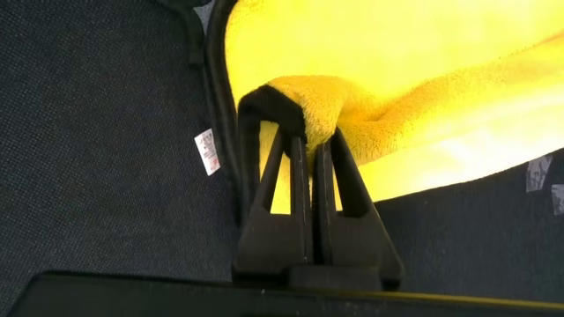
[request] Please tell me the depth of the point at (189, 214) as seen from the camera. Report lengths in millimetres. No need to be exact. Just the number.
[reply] 176
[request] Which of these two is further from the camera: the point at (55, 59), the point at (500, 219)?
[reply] point at (500, 219)
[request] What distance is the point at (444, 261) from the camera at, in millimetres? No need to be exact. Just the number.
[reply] 217
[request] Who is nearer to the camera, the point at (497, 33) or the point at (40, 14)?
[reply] point at (40, 14)
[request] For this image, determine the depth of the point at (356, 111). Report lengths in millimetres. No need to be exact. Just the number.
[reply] 179
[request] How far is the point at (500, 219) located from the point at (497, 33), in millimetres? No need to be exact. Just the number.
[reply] 140
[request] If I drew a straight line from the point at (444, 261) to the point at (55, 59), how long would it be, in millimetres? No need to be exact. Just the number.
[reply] 290
